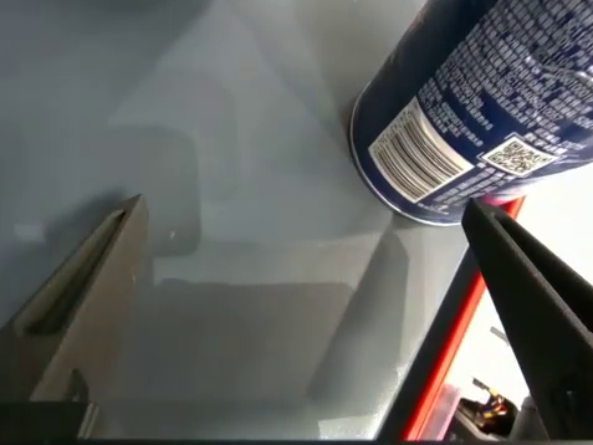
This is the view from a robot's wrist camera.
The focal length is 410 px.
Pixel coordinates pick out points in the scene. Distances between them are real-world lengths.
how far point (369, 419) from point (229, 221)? Roughly 8.2 cm.
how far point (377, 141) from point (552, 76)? Roughly 5.8 cm.
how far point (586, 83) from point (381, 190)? Roughly 7.3 cm.
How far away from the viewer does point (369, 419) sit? Roughly 13.4 cm.
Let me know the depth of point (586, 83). Roughly 8.7 cm.
